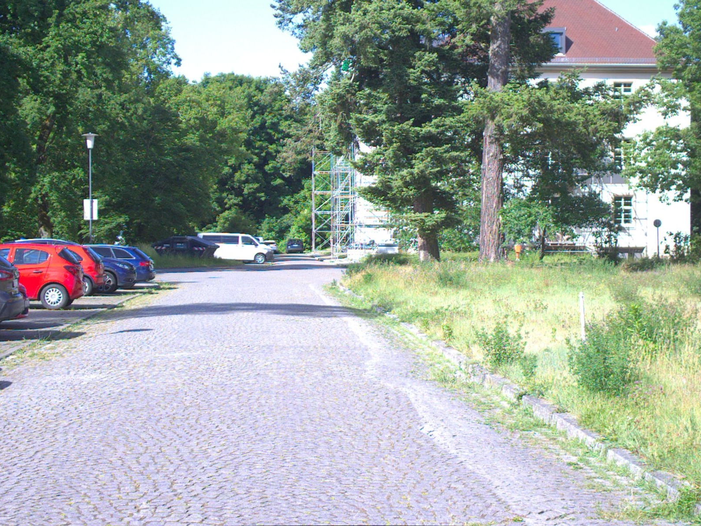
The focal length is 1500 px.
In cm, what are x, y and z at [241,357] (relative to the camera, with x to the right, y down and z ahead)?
(-141, 121, 1947)

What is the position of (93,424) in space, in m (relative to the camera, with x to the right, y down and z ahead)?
(-2.12, 1.32, 12.33)

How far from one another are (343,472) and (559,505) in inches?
68.1

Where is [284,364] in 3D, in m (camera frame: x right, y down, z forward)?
(-0.80, 1.22, 18.21)

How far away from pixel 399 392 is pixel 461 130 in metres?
40.9

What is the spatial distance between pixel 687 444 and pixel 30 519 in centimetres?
445

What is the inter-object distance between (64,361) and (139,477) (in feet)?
34.8

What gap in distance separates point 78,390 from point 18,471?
18.4 feet

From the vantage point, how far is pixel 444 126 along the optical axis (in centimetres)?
5552

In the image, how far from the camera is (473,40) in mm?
52804

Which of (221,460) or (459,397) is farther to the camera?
(459,397)

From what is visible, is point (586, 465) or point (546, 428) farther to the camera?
point (546, 428)

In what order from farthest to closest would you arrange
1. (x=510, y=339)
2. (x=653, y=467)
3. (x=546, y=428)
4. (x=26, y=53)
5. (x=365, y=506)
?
(x=26, y=53) → (x=510, y=339) → (x=546, y=428) → (x=653, y=467) → (x=365, y=506)

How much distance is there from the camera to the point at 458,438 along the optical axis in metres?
11.8

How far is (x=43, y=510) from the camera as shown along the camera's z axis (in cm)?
844

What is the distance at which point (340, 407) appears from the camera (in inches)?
537

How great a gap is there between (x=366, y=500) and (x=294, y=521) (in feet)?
2.96

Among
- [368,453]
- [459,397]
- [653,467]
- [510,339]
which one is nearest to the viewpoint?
[653,467]

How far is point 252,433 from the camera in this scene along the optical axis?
11686mm

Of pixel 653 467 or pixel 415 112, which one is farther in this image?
pixel 415 112

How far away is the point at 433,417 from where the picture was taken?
13.1 meters

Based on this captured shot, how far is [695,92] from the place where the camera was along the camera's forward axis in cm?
7977

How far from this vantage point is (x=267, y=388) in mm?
15154
